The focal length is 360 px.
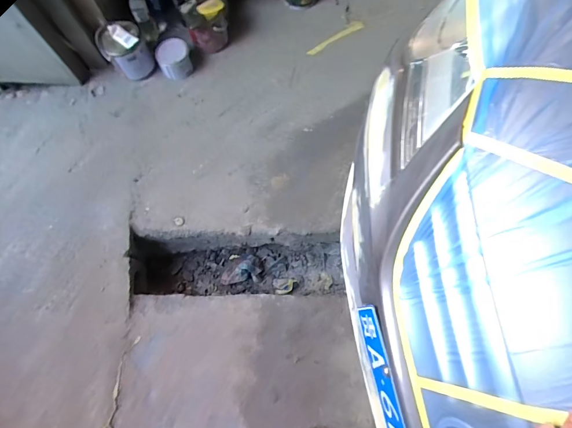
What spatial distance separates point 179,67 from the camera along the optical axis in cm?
152.2

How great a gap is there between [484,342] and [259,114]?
123.8 centimetres

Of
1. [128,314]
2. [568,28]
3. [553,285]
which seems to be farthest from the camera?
[128,314]

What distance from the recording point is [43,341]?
1141 mm

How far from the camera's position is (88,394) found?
108.9 cm

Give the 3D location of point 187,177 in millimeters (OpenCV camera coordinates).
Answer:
(-380, -142, 1379)

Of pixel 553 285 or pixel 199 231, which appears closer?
pixel 553 285

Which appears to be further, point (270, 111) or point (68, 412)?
point (270, 111)

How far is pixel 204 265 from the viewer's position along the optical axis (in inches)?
58.06

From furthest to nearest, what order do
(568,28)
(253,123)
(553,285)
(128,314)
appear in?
(253,123) > (128,314) > (568,28) > (553,285)

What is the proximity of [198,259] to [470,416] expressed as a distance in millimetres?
1197

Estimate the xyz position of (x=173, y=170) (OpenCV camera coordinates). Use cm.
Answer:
(-43.4, -16.6, 138.0)

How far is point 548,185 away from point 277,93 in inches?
49.61

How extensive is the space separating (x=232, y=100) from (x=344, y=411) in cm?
123.2

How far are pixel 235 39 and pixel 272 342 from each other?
1.334m

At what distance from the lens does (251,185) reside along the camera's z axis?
1365 millimetres

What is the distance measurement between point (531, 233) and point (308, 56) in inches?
54.72

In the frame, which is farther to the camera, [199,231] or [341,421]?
[199,231]

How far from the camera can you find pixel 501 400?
1.356ft

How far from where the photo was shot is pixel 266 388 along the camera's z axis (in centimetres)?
109.4

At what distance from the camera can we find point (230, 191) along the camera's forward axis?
1366 millimetres

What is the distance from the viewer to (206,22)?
1.466 metres

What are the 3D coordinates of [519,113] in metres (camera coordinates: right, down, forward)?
(0.280, -0.121, 0.429)
